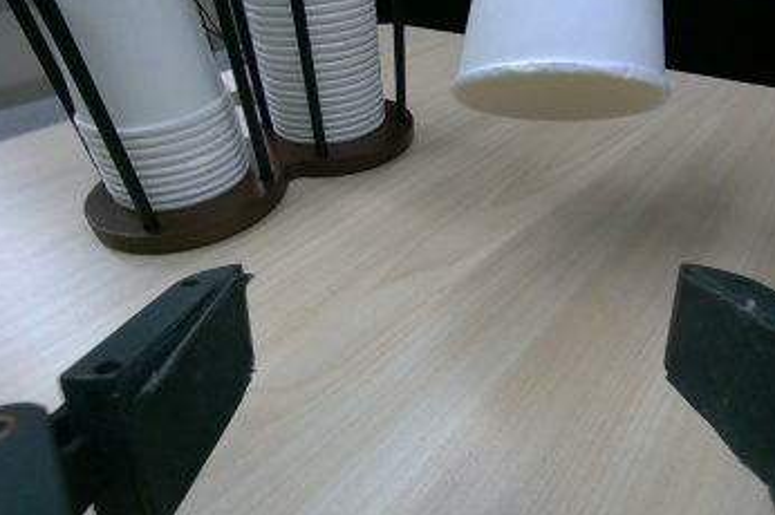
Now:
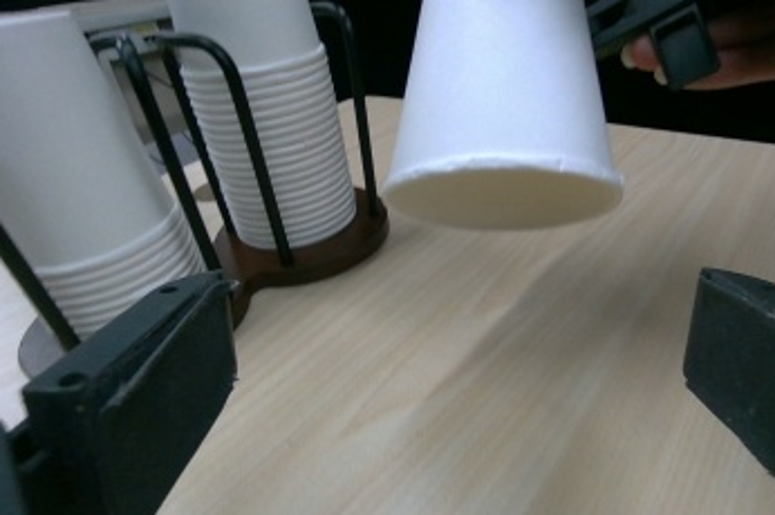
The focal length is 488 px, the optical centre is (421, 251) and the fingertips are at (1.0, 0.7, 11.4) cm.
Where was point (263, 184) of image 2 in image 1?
[307, 79]
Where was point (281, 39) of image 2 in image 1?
out of view
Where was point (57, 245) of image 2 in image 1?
[129, 108]
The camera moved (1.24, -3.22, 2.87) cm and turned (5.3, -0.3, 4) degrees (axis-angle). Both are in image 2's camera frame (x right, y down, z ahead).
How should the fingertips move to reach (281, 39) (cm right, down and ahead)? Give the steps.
Match in image 1: out of view, so can't triangulate
Depth by eye: about 22.9 cm
Right of the camera = (x - centre x) * depth / focal length = (281 - 421) * 22.9 / 488 = -6.6 cm
Down from the camera = (y - centre y) * depth / focal length = (39 - 251) * 22.9 / 488 = -9.9 cm
Offset = (right, down, depth) - fingertips = (-6.6, -9.9, 22.9) - (1.0, 0.7, 11.4) = (-7.6, -10.6, 11.5) cm
If I closed now, would that point be between the fingertips? no
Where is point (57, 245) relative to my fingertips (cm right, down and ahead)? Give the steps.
Match in image 1: (129, 108)
Lens distortion: small
Corrected for the turn = (129, 108) rotated by (-5.3, 0.3, -4) degrees = (131, 176)
Disparity in x = 131 - 57 = 74 px
Pixels from centre = 131 - 421 = -290 px
Depth = (focal length * move right - pixels from centre * move ahead) / disparity = (488 * 1.24 - (-290) * 2.87) / 74 = (605.12 - (-832.3)) / 74 = 1437.42 / 74 = 19.4 cm
Right of the camera: about -14.6 cm
Down from the camera: about -0.3 cm
Offset = (right, down, depth) - fingertips = (-14.6, -0.3, 19.4) - (1.0, 0.7, 11.4) = (-15.6, -1.0, 8.0) cm
If I closed now, would that point be between the fingertips? no
